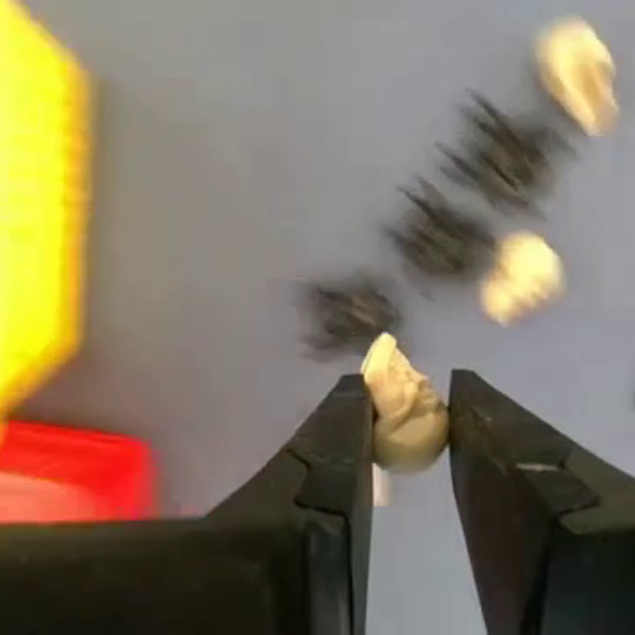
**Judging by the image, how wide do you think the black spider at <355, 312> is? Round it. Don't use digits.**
three centimetres

